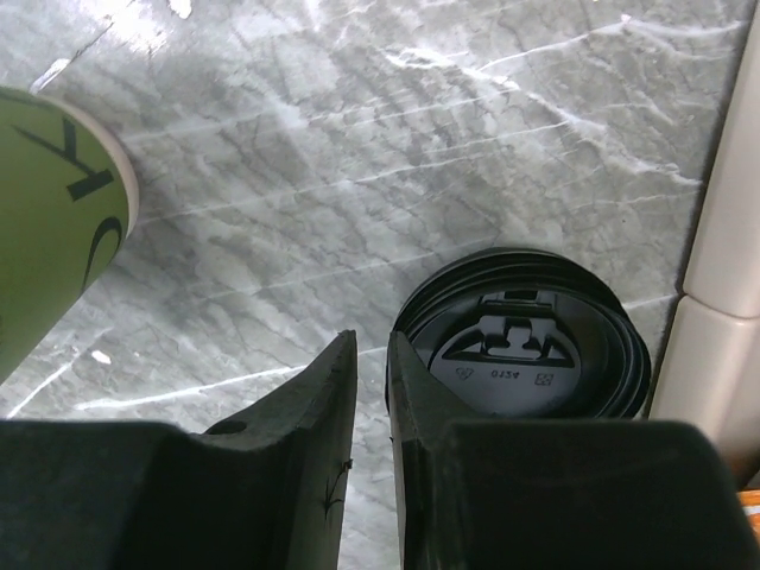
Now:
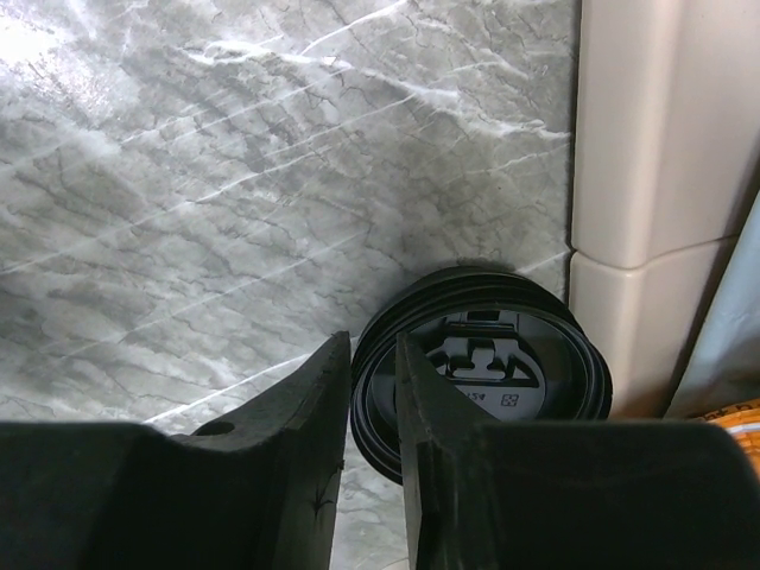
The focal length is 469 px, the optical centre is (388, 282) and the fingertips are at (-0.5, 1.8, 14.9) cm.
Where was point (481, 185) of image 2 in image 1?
[607, 215]
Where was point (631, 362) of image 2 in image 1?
[724, 416]
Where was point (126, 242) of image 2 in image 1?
[287, 206]
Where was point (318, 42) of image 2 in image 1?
[496, 62]
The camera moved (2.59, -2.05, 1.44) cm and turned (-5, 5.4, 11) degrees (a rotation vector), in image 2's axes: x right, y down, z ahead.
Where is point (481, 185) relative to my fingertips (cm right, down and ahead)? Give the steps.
In image 1: (607, 215)
Lens distortion: small
With the camera's turn undone = (607, 215) rotated by (5, -5.4, -11) degrees = (539, 140)
Shift in x = 539 - 481 = 58 px
Pixels from centre = 539 - 388 = 151 px
Depth = (focal length * move right - pixels from centre * move ahead) / shift = (469 * 2.59 - 151 * 1.44) / 58 = (1214.71 - 217.44) / 58 = 997.27 / 58 = 17.2 cm
Right of the camera = (x - centre x) * depth / focal length = (481 - 388) * 17.2 / 469 = 3.4 cm
Down from the camera = (y - centre y) * depth / focal length = (185 - 282) * 17.2 / 469 = -3.6 cm
From the fingertips = (right, down, depth) - fingertips = (3.4, -3.6, 17.2) - (-0.5, 1.8, 14.9) = (3.9, -5.4, 2.3) cm
Between the fingers? no
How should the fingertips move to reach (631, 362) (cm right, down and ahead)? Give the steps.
In image 1: (724, 416)
Lens distortion: small
With the camera's turn undone = (724, 416) rotated by (5, -5.4, -11) degrees = (671, 309)
Shift in y = 309 - 362 = -53 px
Pixels from centre = 309 - 282 = 27 px
Depth = (focal length * move down - pixels from centre * move ahead) / shift = (469 * (-2.05) - 27 * 1.44) / (-53) = (-961.45 - 38.88) / (-53) = -1000.33 / (-53) = 18.9 cm
Right of the camera = (x - centre x) * depth / focal length = (631 - 388) * 18.9 / 469 = 9.8 cm
Down from the camera = (y - centre y) * depth / focal length = (362 - 282) * 18.9 / 469 = 3.2 cm
From the fingertips = (right, down, depth) - fingertips = (9.8, 3.2, 18.9) - (-0.5, 1.8, 14.9) = (10.3, 1.4, 4.0) cm
Between the fingers? no
